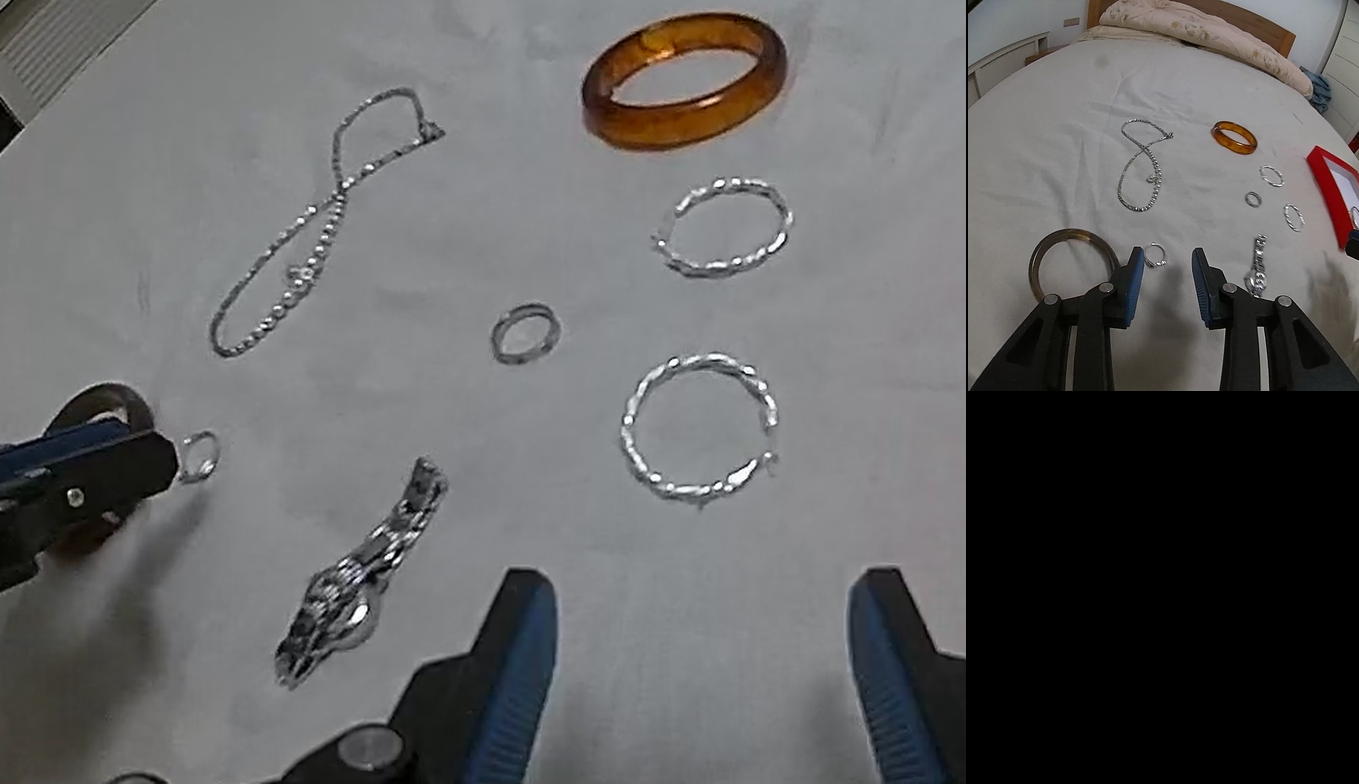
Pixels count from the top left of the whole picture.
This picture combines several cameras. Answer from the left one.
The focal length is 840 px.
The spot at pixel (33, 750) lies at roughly 24.7 cm from the camera.
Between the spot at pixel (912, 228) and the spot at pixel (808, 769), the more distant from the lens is the spot at pixel (912, 228).
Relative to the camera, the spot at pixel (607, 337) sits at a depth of 22.7 cm.
